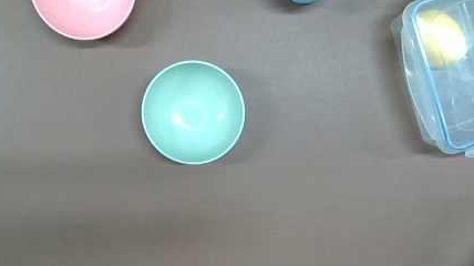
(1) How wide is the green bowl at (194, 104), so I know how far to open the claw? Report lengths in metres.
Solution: About 0.139 m
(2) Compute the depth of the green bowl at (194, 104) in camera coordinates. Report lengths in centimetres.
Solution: About 60.9 cm
